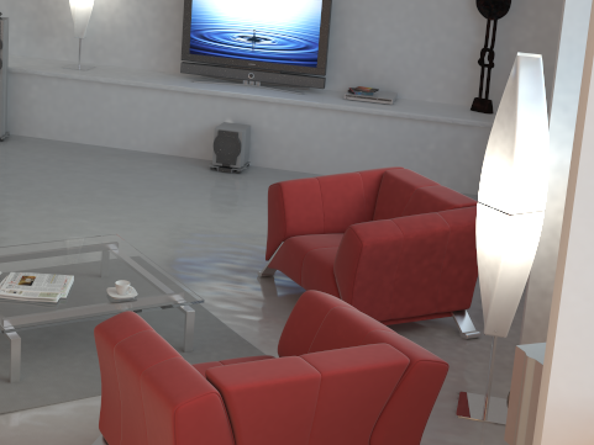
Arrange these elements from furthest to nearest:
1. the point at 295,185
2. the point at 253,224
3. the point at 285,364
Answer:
the point at 253,224, the point at 295,185, the point at 285,364

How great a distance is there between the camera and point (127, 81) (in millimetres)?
9746

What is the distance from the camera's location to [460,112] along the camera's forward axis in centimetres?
947

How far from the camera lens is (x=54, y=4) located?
10.4 meters

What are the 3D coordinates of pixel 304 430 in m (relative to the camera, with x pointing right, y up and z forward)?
(0.03, -0.77, 4.15)

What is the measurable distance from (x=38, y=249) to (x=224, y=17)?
4.07 metres

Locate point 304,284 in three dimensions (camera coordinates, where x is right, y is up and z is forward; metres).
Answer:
(0.04, -0.36, 6.45)

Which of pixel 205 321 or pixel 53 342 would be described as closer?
pixel 53 342

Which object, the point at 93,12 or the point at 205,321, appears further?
the point at 93,12

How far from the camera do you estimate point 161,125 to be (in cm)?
985

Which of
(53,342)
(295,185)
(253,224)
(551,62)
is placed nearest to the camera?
(53,342)

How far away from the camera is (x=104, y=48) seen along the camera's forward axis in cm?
1039

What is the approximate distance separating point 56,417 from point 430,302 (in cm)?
225

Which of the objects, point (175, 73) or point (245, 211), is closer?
point (245, 211)

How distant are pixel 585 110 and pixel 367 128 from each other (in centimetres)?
681

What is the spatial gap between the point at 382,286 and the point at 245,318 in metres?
0.85

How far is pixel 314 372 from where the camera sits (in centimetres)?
406

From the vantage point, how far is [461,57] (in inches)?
382

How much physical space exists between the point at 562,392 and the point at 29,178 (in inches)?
262

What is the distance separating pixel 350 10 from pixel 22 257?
4.61m

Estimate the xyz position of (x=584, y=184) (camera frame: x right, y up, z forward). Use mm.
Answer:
(702, 95, 2695)

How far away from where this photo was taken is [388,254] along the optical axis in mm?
6016

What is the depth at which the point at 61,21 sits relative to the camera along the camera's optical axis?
10.4 meters
